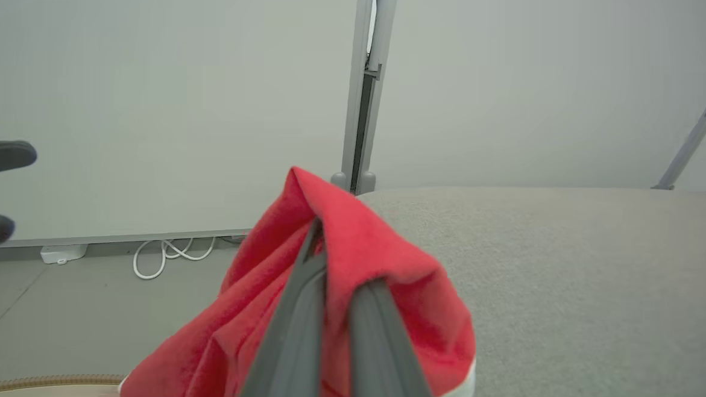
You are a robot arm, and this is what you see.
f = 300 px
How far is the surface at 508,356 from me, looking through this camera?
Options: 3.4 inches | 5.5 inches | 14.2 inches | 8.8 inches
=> 8.8 inches
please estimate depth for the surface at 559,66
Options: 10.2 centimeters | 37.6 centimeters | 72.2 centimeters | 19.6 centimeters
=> 72.2 centimeters
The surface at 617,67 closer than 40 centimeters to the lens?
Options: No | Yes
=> No
